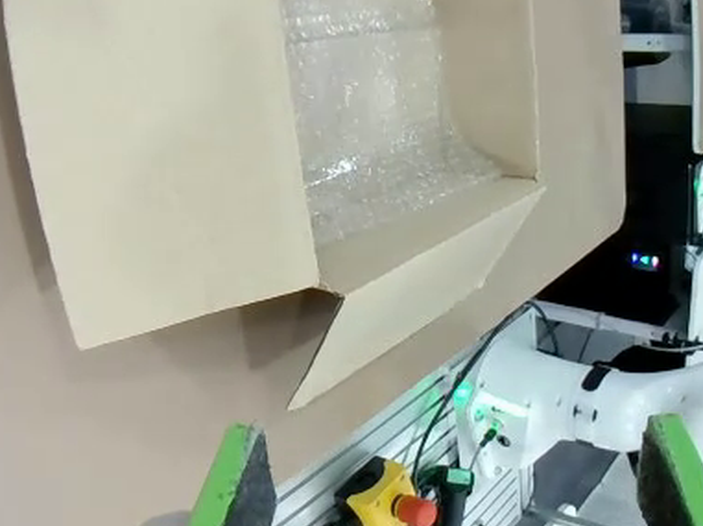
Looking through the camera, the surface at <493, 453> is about 37.8 inches away.
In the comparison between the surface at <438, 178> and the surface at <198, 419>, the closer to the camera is the surface at <198, 419>.
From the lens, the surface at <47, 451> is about 13.8 inches away.
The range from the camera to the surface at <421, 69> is 20.9 inches.
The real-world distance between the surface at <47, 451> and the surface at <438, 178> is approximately 13.6 inches.
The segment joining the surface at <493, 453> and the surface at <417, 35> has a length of 26.0 inches.
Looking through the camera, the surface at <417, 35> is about 20.5 inches away.
